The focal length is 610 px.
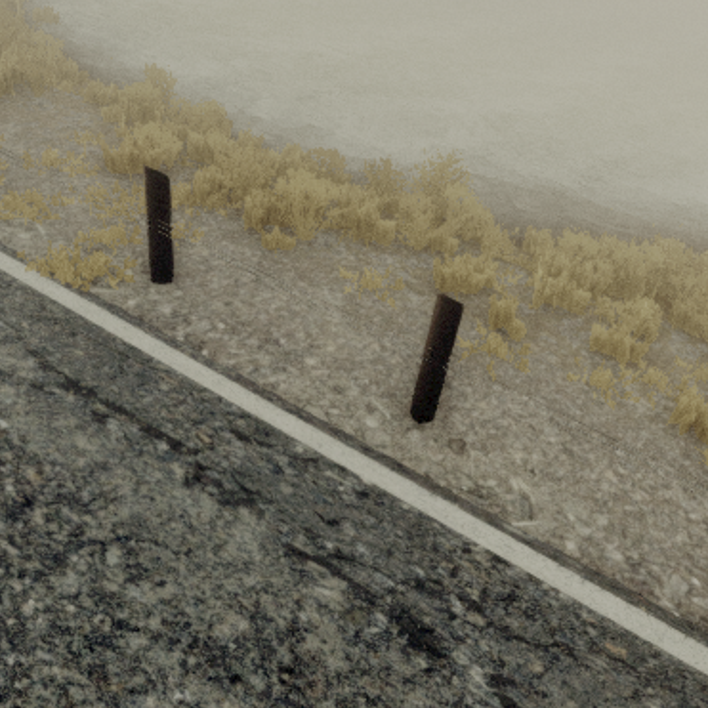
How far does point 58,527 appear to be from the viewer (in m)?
3.22

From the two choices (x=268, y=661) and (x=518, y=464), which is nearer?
(x=268, y=661)

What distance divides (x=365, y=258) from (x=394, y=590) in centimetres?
365

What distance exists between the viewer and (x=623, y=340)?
519 centimetres

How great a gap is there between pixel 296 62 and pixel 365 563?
42.0ft

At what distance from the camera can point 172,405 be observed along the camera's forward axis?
401cm

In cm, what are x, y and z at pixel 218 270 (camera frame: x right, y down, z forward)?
(-122, -80, 563)

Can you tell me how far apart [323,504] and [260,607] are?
2.23ft

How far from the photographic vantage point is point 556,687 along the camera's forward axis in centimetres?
291

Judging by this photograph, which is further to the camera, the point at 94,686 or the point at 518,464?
the point at 518,464

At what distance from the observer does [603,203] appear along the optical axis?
883 cm

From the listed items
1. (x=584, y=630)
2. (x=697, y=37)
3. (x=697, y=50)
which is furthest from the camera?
(x=697, y=37)

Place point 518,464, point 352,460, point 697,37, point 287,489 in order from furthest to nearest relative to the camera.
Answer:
point 697,37
point 518,464
point 352,460
point 287,489

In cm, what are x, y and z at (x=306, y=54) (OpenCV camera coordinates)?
(-113, -726, 1414)

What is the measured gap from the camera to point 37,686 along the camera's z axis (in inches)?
105

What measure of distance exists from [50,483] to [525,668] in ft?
8.39

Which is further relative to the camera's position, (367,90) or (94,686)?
(367,90)

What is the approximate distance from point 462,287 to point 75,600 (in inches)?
160

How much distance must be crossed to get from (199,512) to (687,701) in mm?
2542

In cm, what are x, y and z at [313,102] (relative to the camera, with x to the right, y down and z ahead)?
(-73, -473, 1101)

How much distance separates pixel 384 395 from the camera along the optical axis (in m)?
4.58

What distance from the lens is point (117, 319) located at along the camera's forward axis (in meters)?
4.65

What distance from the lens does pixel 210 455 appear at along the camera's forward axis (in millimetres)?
3724
